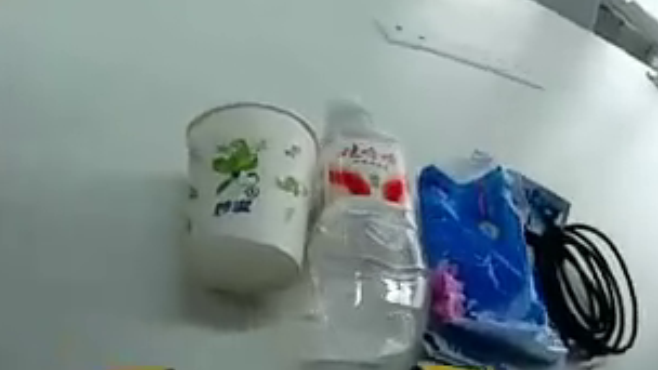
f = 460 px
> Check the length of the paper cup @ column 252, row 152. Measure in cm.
I make the paper cup @ column 252, row 152 about 9.4 cm.
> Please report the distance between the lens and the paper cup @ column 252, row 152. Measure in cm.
Looks like 21.4 cm.
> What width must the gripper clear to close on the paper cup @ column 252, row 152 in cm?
Close to 5.7 cm.
